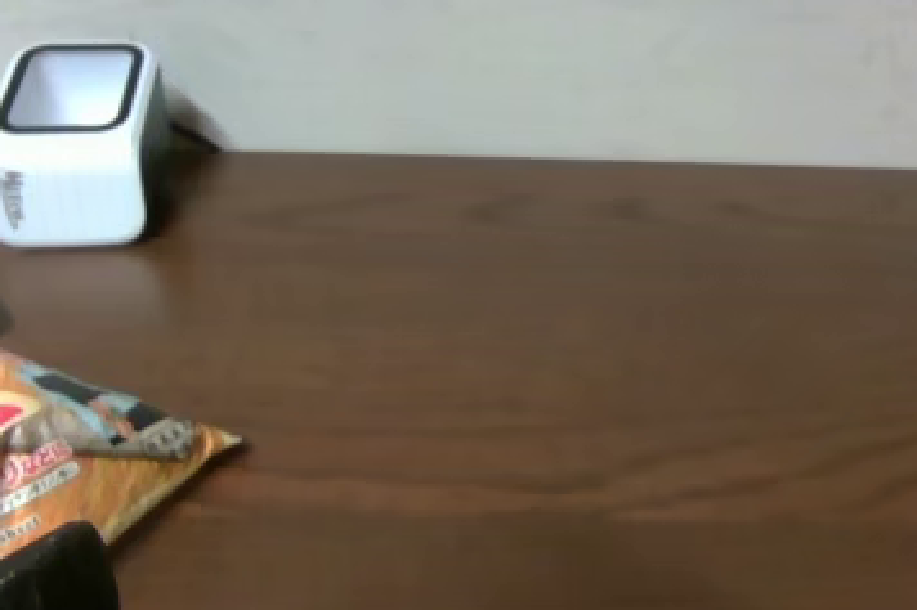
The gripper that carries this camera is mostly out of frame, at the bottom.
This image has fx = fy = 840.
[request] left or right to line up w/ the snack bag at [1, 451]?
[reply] Left.
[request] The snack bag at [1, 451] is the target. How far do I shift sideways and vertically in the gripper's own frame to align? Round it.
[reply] Left by 7 inches / down by 4 inches.
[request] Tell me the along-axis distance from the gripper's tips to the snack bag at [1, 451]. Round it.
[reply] ~6 inches.
